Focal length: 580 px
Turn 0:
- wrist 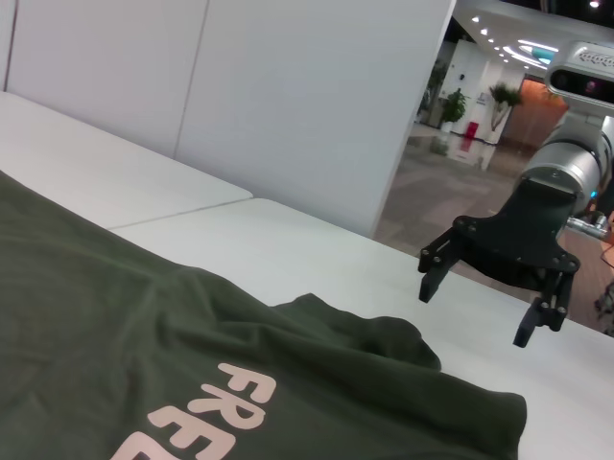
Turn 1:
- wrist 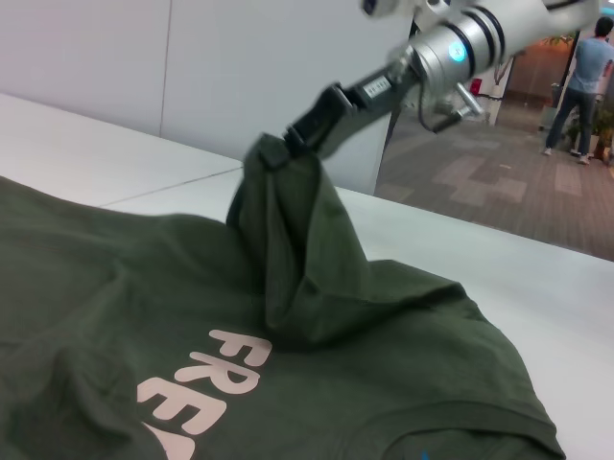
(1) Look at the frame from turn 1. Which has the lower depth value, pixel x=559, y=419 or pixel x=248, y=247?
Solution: Pixel x=559, y=419.
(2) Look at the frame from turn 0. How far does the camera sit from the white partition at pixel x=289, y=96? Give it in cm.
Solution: ~96.3 centimetres.
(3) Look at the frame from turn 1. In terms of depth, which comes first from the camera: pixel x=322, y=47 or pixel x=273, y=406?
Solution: Pixel x=273, y=406.
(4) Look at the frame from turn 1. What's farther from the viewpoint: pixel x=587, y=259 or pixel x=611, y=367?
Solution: Pixel x=587, y=259.
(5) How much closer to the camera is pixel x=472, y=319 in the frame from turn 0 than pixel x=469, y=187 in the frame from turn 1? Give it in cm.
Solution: 354.4 centimetres.
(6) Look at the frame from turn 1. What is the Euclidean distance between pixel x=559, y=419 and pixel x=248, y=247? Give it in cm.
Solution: ~25.6 centimetres.
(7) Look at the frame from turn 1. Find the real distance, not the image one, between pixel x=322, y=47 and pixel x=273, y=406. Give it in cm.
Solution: ~66.0 centimetres.
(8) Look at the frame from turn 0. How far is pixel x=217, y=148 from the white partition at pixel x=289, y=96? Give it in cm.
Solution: ~16.3 centimetres.
